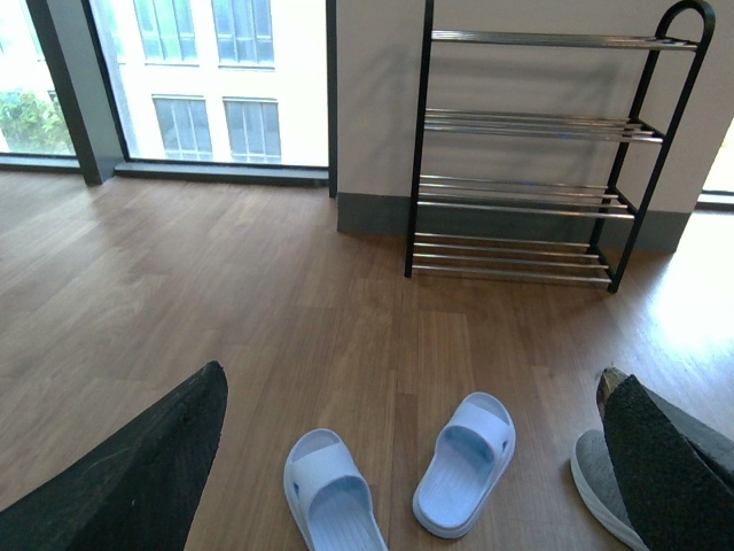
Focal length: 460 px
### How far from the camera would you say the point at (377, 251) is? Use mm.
I'd estimate 1190 mm.

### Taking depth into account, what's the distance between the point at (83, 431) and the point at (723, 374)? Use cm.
approx 108.7 cm

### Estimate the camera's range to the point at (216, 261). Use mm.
Somewhere near 1165 mm.

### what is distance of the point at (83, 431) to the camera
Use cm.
70.3 cm from the camera.

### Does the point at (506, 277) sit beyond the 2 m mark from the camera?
No

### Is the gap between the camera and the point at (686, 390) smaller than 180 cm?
Yes

